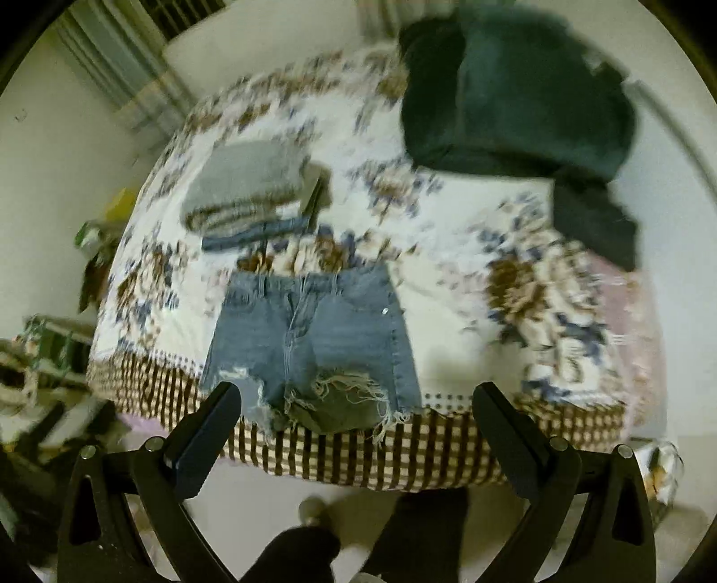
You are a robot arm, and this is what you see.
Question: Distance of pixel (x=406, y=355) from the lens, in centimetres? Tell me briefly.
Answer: Pixel (x=406, y=355) sits 47.4 centimetres from the camera.

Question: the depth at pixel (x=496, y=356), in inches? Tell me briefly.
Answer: In this image, the depth of pixel (x=496, y=356) is roughly 17.3 inches.

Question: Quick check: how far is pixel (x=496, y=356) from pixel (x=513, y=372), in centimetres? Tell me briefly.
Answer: The Euclidean distance from pixel (x=496, y=356) to pixel (x=513, y=372) measures 4.6 centimetres.

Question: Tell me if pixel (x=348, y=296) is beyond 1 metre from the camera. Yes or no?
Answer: no

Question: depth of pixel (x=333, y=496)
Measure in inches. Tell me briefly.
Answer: Pixel (x=333, y=496) appears at a camera distance of 33.0 inches.

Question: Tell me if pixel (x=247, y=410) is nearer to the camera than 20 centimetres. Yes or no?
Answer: no

